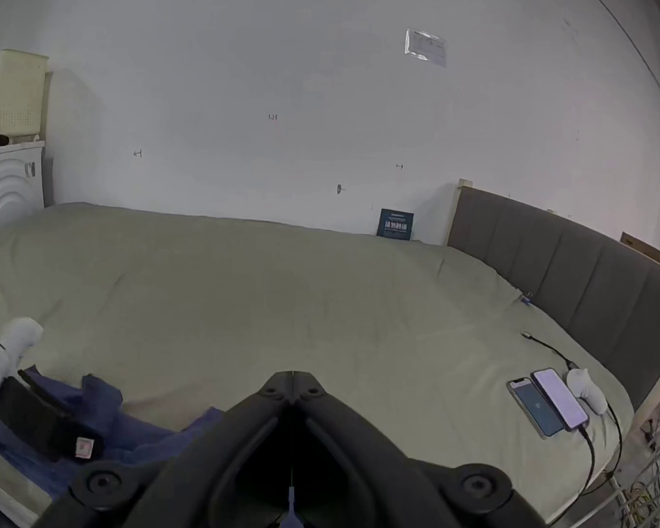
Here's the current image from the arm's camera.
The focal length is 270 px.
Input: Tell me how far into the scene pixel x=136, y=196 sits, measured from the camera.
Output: It's 1.066 meters away.
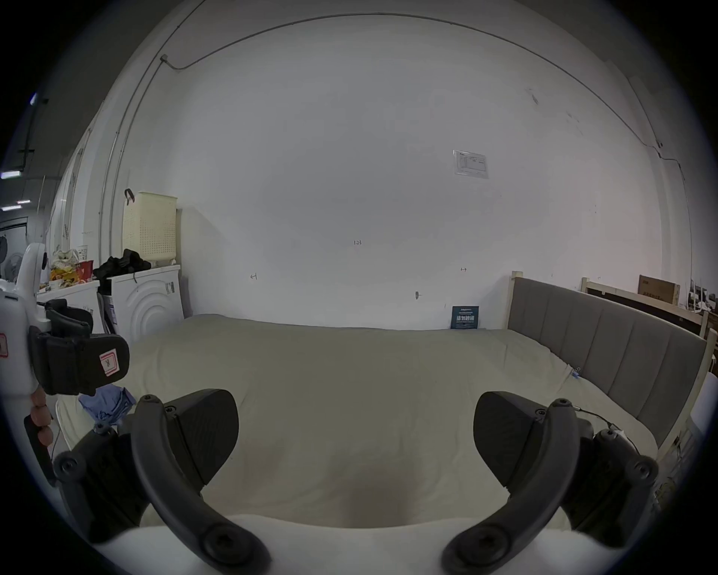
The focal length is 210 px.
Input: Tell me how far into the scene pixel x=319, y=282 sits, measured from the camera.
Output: It's 1.187 meters away.
